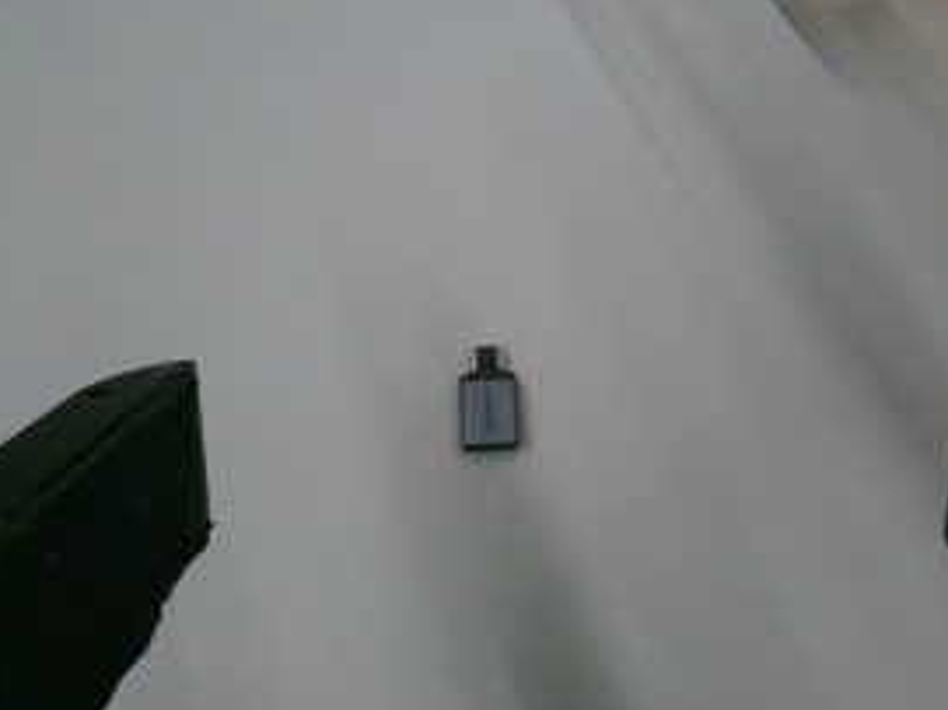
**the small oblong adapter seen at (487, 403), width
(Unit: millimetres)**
14 mm

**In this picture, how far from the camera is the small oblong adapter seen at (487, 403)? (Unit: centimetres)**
18.7 cm

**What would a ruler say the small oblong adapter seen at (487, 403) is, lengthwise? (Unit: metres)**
0.026 m

